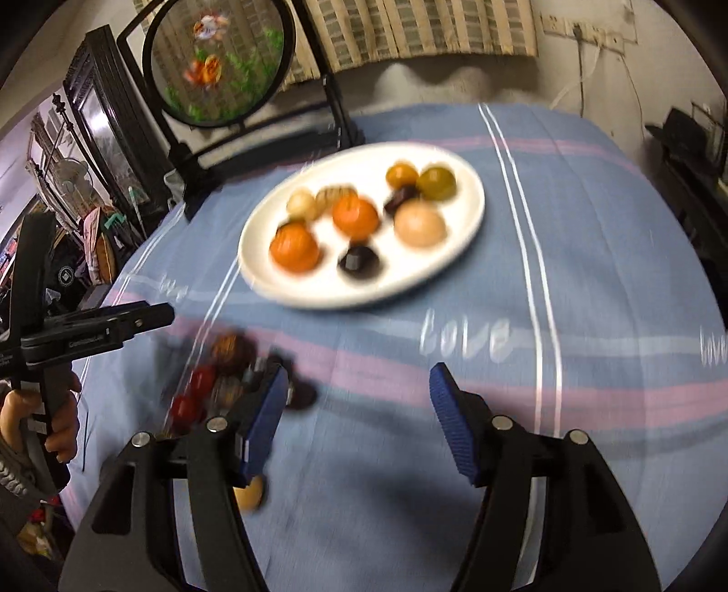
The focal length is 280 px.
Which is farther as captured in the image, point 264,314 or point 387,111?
point 387,111

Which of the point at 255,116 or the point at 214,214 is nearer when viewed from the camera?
the point at 214,214

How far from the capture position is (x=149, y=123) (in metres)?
1.001

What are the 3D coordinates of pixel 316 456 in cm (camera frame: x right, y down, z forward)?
(-2.9, 10.5, 16.2)

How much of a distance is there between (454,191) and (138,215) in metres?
1.845

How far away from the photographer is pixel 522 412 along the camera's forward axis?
0.137 meters

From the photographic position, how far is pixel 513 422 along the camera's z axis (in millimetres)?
72

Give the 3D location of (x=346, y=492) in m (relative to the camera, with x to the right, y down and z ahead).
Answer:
(-0.008, 0.120, 0.142)

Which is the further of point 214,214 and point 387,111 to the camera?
point 387,111

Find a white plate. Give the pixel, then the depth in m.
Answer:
[460, 237], 0.204 m

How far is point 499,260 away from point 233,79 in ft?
1.500

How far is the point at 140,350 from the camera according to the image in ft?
0.896

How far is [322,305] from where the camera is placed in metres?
0.196

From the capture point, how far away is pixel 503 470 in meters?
0.055

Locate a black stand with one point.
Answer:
[214, 64]

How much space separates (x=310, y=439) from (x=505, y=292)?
0.175m

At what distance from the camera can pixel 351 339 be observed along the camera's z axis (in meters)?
0.208

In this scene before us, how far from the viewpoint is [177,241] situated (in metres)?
0.419

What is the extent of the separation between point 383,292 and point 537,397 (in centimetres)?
12.3
